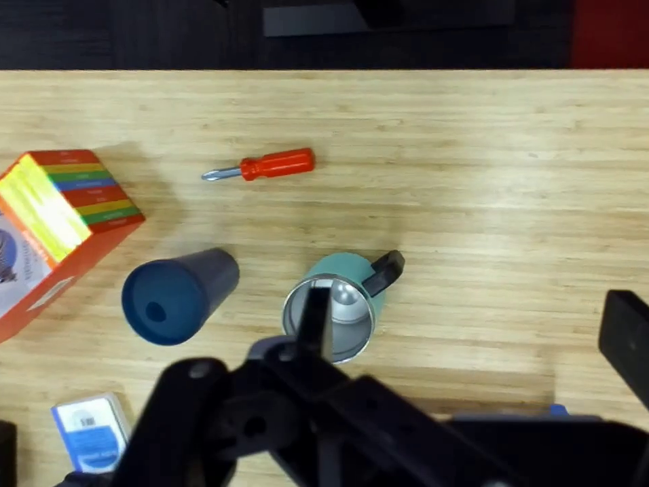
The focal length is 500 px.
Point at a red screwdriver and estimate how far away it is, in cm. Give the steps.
Location: (285, 163)
Edges: (201, 177), (314, 158)
Span in the image = sqrt((314 - 201)^2 + (177 - 158)^2) = 115 px
True span: about 13.3 cm
Depth = focal length * true span / span in the image = 500 * 13.3 / 115 = 57.8 cm
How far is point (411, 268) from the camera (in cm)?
56.6
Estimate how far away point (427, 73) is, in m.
0.52
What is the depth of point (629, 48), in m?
1.20
